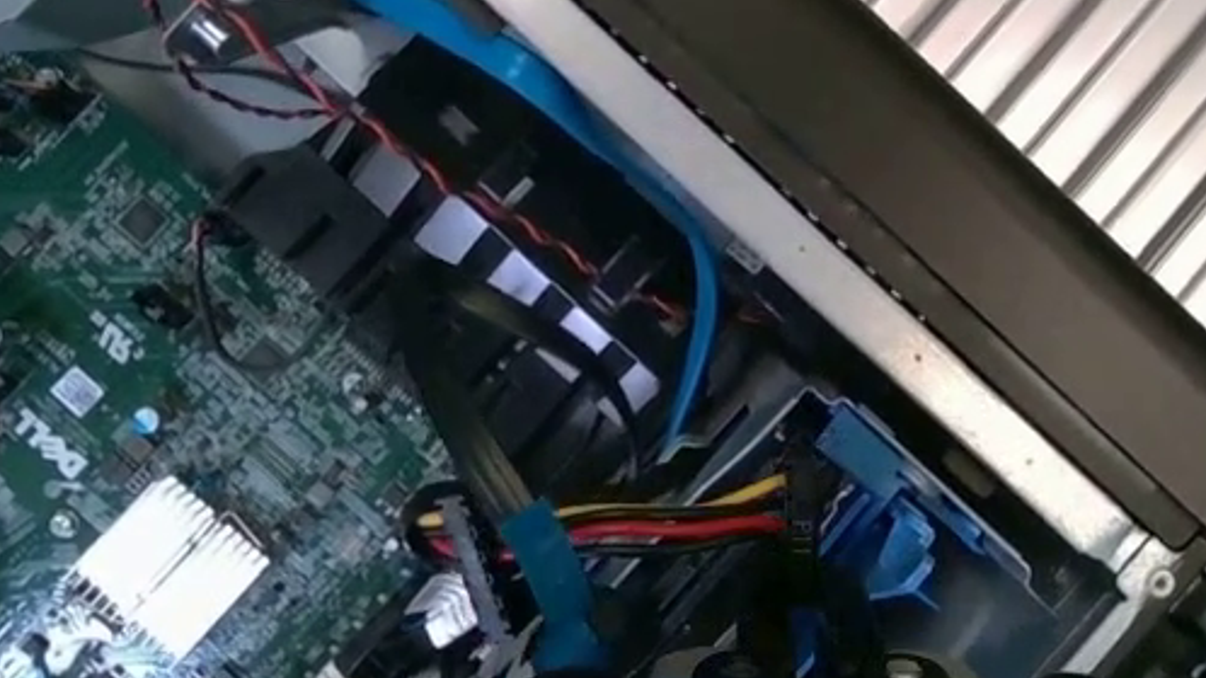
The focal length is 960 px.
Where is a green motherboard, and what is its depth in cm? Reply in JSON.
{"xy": [117, 400], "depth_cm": 30.5}
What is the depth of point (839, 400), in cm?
18.6
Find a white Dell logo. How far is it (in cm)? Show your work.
Pixel: (32, 429)
Edges: (17, 417), (81, 473)
Apparent span = √((81 − 17)² + (473 − 417)²) = 85 px
Physical span ≈ 2.7 cm
Depth = focal length × physical span ÷ apparent span = 960 × 2.7 ÷ 85 = 30.5 cm
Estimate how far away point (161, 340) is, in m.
0.307
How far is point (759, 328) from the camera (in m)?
0.230
